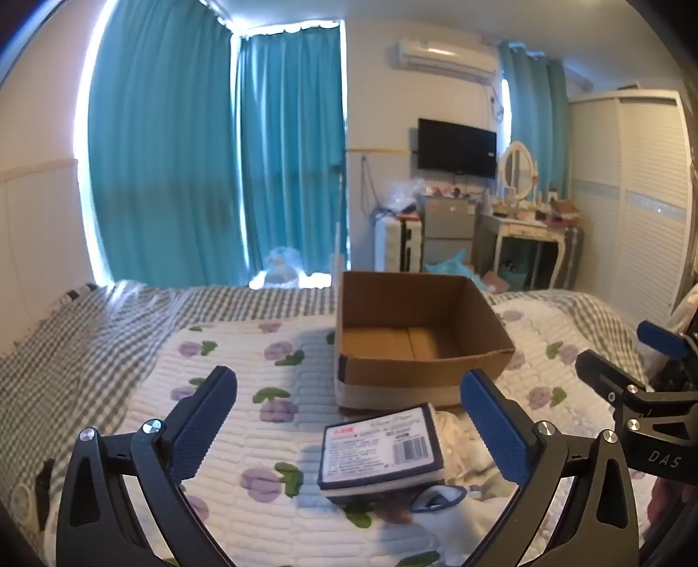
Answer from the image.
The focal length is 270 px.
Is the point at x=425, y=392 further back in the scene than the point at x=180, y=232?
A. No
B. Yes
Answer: A. No
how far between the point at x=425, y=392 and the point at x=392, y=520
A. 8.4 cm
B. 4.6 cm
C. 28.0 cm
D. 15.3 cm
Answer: D. 15.3 cm
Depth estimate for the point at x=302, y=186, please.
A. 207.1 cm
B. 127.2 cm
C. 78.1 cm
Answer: A. 207.1 cm
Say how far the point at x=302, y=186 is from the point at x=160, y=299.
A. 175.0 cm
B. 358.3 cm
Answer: A. 175.0 cm
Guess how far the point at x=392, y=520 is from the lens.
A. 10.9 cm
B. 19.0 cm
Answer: B. 19.0 cm
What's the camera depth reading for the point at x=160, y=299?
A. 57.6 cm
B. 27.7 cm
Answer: A. 57.6 cm
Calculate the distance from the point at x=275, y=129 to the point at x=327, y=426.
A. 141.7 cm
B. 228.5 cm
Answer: B. 228.5 cm
